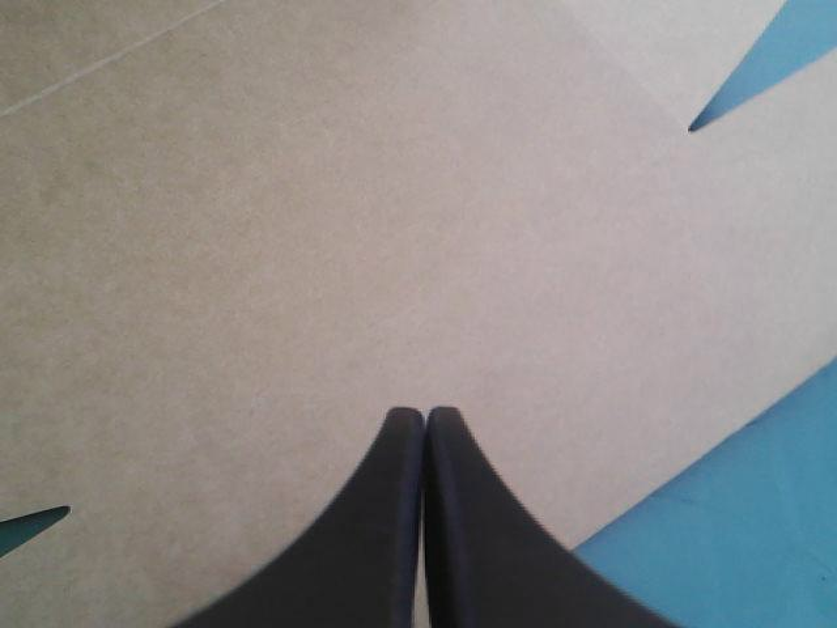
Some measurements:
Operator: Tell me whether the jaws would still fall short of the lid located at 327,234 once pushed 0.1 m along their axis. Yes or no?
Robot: Yes.
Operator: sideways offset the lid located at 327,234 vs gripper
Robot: Probably 0.040 m to the left.
